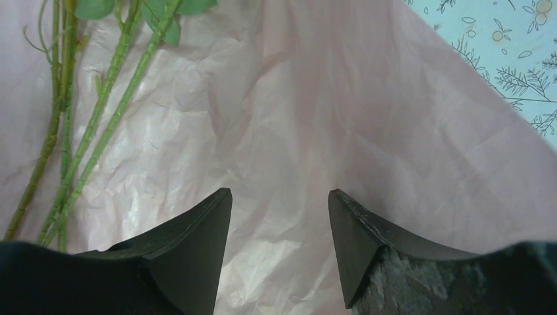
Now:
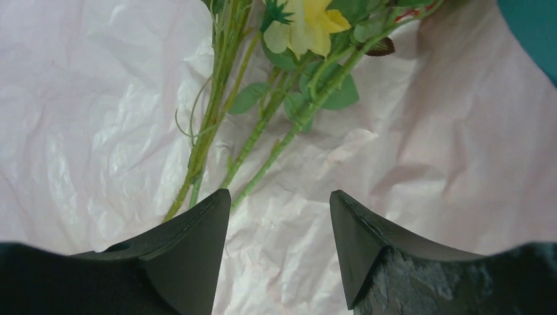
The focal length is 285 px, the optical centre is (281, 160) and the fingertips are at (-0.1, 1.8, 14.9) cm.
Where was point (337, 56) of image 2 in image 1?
out of view
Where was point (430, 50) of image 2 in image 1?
out of view
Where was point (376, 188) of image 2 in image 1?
[247, 93]
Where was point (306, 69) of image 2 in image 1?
out of view
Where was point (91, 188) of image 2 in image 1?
out of view
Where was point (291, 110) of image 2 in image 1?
[152, 19]
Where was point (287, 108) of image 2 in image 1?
[146, 17]
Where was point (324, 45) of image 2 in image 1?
out of view
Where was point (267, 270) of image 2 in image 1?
[154, 197]
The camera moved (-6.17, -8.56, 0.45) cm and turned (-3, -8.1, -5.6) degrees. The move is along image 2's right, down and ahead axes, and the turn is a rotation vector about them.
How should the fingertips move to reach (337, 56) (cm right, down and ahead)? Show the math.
Match in image 1: out of view, so can't triangulate
Depth by eye ~ 17.8 cm
Right of the camera = (x - centre x) * depth / focal length = (337 - 281) * 17.8 / 285 = 3.5 cm
Down from the camera = (y - centre y) * depth / focal length = (56 - 160) * 17.8 / 285 = -6.5 cm
Offset = (right, down, depth) - fingertips = (3.5, -6.5, 17.8) - (-0.1, 1.8, 14.9) = (3.6, -8.3, 2.9) cm
Between the fingers? no
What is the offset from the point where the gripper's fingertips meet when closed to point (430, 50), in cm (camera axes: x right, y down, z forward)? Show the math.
Match in image 1: out of view, so can't triangulate
Depth by eye ~ 18.4 cm
Right of the camera ~ 9.8 cm
Down from the camera ~ -7.2 cm
Offset = (right, down, depth) - fingertips = (9.8, -7.2, 18.4) - (-0.1, 1.8, 14.9) = (9.9, -9.0, 3.5) cm
Between the fingers? no
